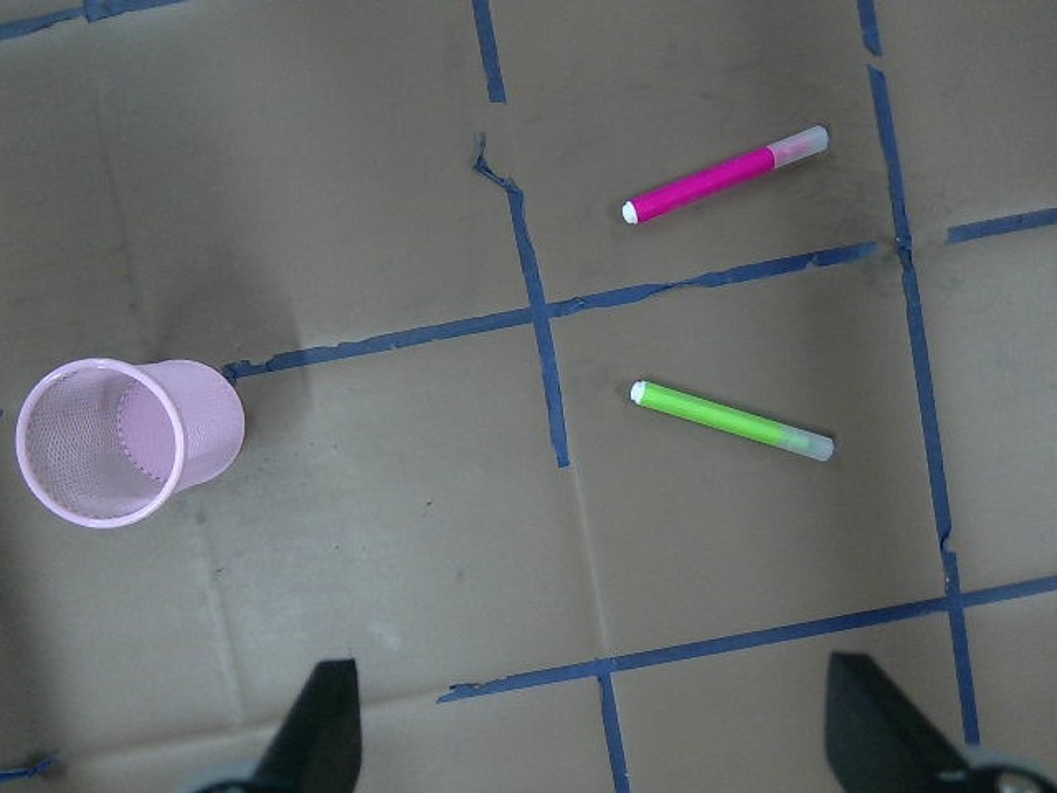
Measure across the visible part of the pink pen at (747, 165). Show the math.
True span ≈ 13.6 cm
Opposite edges: (623, 216), (827, 134)
Span in pixels = √((827 - 623)² + (216 - 134)²) = 220 px
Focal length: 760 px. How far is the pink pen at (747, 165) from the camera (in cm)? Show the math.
Depth = focal length · true span / span in pixels = 760 · 13.6 / 220 = 47.0 cm
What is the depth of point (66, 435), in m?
0.434
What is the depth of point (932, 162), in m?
0.486
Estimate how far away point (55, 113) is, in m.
0.486
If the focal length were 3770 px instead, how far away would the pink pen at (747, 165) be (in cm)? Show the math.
Depth = focal length · true span / span in pixels = 3770 · 13.6 / 220 = 233.1 cm
